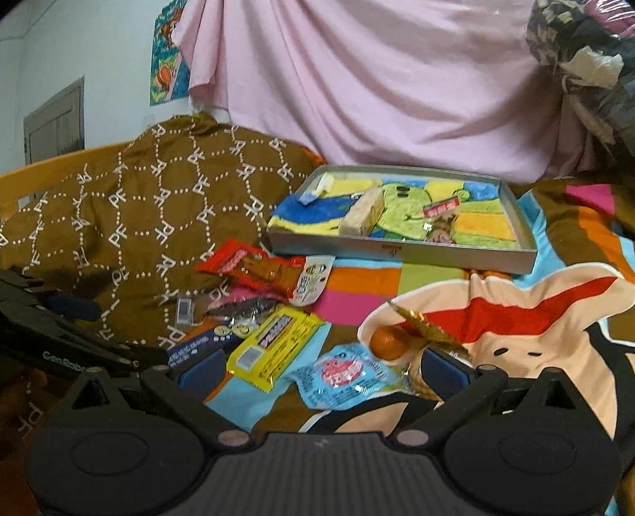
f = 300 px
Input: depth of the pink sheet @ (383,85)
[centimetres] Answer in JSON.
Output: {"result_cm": 54.4}
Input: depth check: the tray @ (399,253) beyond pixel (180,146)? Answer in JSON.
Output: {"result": false}
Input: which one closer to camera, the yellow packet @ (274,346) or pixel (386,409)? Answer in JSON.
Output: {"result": "pixel (386,409)"}
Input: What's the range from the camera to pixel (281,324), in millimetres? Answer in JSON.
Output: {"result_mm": 308}
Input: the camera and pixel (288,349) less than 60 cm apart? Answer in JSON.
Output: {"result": true}
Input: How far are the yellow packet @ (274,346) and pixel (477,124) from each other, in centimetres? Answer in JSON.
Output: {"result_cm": 55.3}
